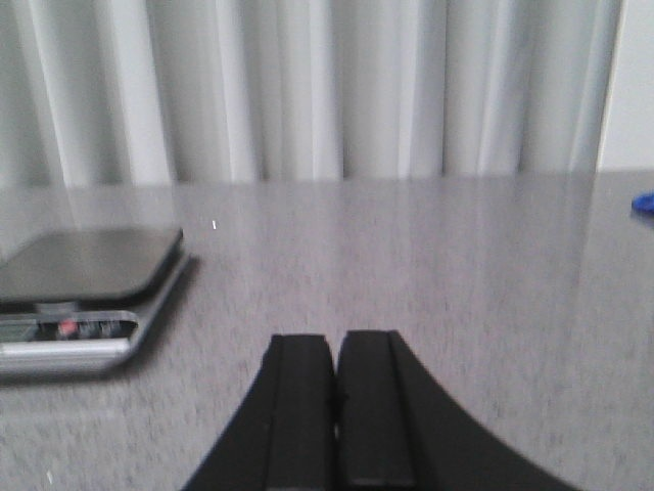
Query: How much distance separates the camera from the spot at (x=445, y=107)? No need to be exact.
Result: Somewhere near 79 cm.
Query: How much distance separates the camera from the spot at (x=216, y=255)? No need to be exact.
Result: Somewhere near 52 cm.
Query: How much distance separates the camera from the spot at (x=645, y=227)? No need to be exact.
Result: Somewhere near 56 cm.
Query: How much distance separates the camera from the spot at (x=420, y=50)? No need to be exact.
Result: Somewhere near 73 cm.
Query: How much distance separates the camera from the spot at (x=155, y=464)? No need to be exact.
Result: Somewhere near 26 cm.
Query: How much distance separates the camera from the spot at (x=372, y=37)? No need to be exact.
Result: Somewhere near 74 cm.
